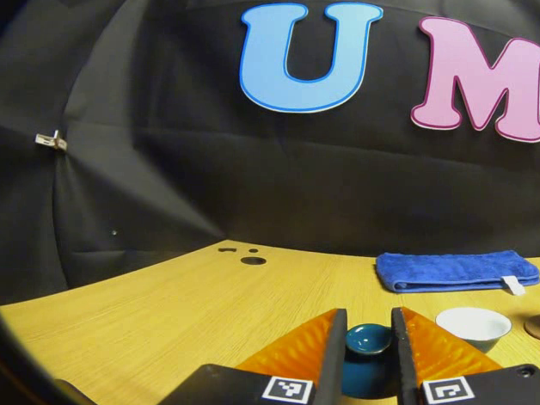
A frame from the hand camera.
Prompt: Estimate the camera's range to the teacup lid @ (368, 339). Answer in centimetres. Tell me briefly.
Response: From the lens, the teacup lid @ (368, 339) is about 11.4cm away.

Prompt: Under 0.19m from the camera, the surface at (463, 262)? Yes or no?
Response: no

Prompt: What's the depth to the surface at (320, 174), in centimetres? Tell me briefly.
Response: The depth of the surface at (320, 174) is 62.1cm.

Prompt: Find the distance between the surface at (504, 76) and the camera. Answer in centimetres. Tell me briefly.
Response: The surface at (504, 76) is at a depth of 43.8cm.

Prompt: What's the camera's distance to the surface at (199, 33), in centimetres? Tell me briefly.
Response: Relative to the camera, the surface at (199, 33) sits at a depth of 59.7cm.

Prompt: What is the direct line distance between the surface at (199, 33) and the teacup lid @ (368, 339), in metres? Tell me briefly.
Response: Measured point to point, the surface at (199, 33) and the teacup lid @ (368, 339) are 0.787m apart.

